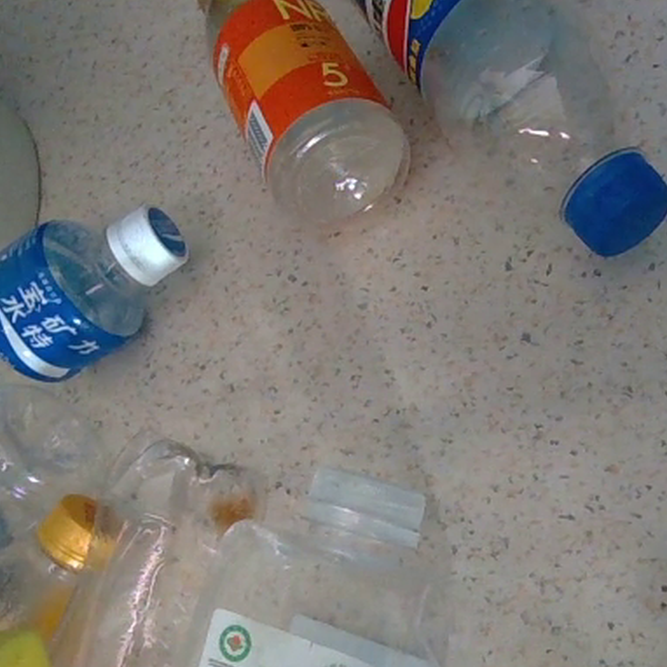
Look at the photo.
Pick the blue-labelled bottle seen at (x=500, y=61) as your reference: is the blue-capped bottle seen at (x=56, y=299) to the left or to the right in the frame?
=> left
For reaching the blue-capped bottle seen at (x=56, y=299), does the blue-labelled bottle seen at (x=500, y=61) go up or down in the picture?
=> down
